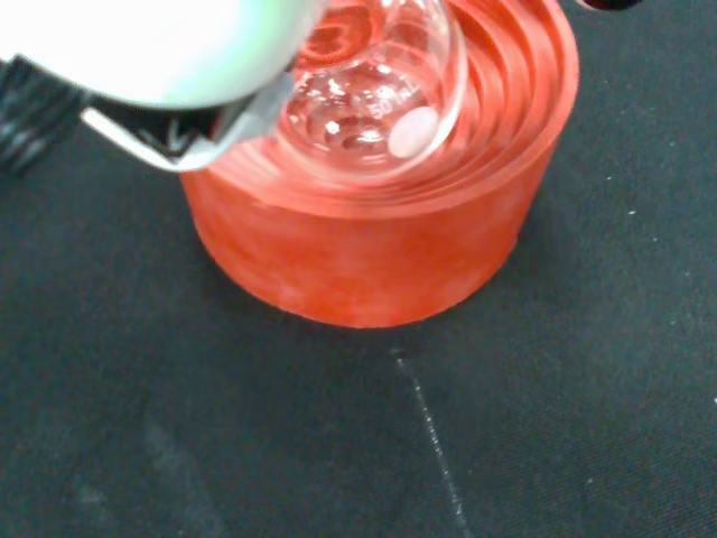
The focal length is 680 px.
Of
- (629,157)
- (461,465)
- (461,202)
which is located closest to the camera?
(461,202)

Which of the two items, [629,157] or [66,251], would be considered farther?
[629,157]

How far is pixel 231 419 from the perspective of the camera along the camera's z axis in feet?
0.52

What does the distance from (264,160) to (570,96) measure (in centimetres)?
6.6

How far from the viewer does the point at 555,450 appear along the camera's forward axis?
15.6cm

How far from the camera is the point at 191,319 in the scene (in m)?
0.17

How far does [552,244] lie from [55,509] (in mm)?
135

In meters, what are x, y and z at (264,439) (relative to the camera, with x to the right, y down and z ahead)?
(-0.022, 0.039, 0.155)

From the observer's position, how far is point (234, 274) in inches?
6.70

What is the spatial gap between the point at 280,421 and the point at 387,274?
4.3 centimetres

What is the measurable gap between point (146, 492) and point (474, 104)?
0.372 ft

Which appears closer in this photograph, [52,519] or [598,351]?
[52,519]

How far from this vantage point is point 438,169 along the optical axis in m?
0.15

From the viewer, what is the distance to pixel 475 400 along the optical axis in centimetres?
16.1

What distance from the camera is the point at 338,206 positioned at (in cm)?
13.0

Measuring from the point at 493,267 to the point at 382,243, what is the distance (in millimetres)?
46

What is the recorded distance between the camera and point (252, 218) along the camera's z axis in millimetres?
138

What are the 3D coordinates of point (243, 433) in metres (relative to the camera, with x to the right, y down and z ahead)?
(-0.027, 0.037, 0.156)

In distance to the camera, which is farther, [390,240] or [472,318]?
[472,318]

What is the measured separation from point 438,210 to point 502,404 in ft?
0.18

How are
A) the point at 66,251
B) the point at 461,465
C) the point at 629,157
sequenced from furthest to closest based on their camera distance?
the point at 629,157, the point at 66,251, the point at 461,465

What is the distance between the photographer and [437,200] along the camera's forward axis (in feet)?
0.43

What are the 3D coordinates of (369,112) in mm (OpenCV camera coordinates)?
(2, -35, 150)
